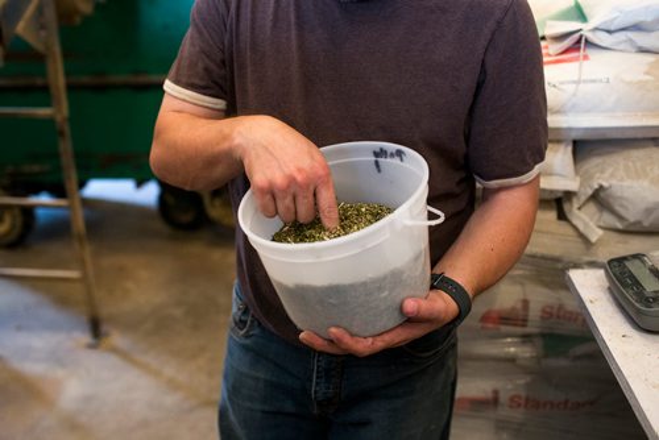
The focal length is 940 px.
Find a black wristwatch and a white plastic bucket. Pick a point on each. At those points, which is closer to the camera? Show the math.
Black wristwatch: at (454, 294), depth ≈ 119.1 cm
White plastic bucket: at (360, 256), depth ≈ 104.2 cm
Comparison: 104.2 < 119.1
Closer: white plastic bucket
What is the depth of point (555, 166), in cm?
156.3
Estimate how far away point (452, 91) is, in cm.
119.3
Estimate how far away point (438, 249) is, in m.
1.307
